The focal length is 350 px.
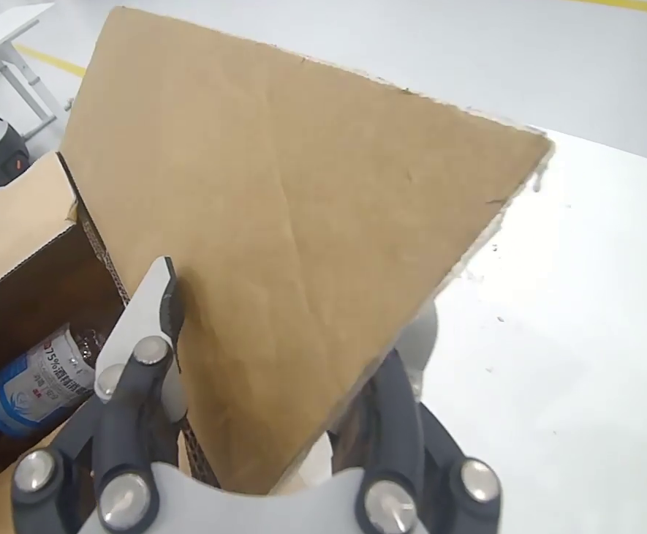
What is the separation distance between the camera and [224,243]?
0.109m

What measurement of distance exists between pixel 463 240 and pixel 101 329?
30.0cm

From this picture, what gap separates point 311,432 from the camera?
85 mm

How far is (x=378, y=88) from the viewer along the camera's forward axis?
0.262 ft

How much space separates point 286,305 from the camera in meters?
0.093

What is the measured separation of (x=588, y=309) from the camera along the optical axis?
27.1cm

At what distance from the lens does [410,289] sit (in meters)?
0.073

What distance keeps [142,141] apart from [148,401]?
12.7 centimetres

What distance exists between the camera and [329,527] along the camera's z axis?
5.6 cm

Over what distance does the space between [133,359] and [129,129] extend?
0.425 ft

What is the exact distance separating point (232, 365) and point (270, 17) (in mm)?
2602

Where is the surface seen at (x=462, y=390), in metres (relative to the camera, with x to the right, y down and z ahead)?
(0.094, 0.087, 0.256)

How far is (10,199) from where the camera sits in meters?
0.218

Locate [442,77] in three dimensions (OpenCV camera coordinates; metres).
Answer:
(0.462, -0.744, 1.433)

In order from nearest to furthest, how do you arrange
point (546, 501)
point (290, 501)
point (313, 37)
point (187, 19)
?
point (290, 501) → point (546, 501) → point (313, 37) → point (187, 19)

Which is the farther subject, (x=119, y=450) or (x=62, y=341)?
(x=62, y=341)

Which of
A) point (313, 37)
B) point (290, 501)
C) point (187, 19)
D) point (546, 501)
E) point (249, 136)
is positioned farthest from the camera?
point (187, 19)

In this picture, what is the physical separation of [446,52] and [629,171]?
1464 mm

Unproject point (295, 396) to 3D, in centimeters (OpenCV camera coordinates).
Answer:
(-0.8, 3.3, 8.8)

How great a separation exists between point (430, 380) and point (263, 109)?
0.227 m

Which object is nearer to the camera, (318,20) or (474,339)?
(474,339)

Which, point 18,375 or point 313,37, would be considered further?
point 313,37

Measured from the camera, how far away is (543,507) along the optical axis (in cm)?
21.4
